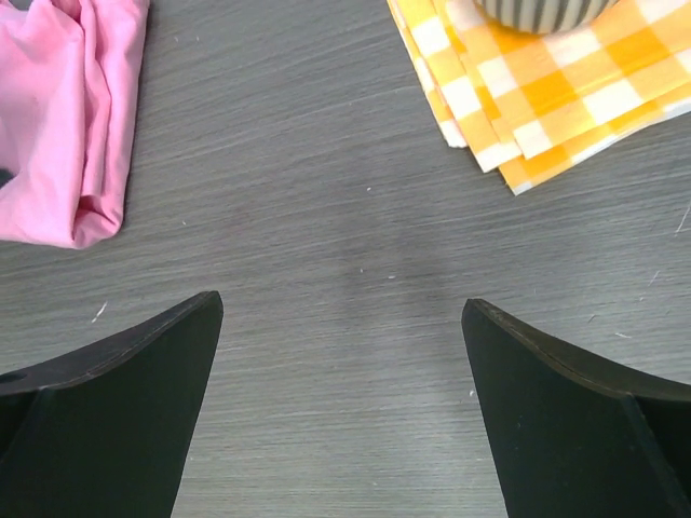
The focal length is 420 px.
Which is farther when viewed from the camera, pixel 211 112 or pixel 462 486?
pixel 211 112

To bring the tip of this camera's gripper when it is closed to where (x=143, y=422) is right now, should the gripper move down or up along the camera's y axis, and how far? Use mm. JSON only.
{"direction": "down", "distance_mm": 19}

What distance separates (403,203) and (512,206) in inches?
2.77

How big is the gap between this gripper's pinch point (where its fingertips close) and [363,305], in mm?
145

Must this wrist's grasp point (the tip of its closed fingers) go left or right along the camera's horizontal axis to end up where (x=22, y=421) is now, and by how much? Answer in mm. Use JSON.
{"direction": "left", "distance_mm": 44}

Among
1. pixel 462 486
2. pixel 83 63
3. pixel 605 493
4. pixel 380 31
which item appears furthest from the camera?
pixel 83 63

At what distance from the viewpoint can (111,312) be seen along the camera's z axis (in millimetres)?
355

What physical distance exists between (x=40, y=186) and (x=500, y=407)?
0.368 m

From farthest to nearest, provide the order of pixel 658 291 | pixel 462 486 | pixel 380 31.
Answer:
1. pixel 380 31
2. pixel 462 486
3. pixel 658 291

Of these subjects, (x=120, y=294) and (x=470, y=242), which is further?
(x=120, y=294)

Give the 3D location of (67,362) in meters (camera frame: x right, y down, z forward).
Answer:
(-0.058, 0.021, 0.086)

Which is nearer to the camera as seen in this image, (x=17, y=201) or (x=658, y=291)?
(x=658, y=291)

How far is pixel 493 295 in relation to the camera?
26.9 centimetres

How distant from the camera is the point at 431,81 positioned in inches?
11.25

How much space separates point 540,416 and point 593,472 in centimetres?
1.9

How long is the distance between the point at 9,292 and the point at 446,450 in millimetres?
408

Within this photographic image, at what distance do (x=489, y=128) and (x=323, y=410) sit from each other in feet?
0.716

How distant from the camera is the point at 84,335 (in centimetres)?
36.1

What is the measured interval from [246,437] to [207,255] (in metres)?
0.141

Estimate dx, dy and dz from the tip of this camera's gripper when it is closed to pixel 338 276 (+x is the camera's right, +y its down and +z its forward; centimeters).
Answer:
(-0.3, -0.5, 15.0)

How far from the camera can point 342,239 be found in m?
0.301

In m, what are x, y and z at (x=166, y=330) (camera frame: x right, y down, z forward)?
(-0.046, 0.019, 0.108)

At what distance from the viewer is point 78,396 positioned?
72mm

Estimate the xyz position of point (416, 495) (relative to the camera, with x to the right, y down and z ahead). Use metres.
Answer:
(0.045, 0.156, 0.275)

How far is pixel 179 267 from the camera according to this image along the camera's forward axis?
0.338m

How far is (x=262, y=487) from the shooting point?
30.5cm

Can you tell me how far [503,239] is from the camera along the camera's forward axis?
0.885 feet
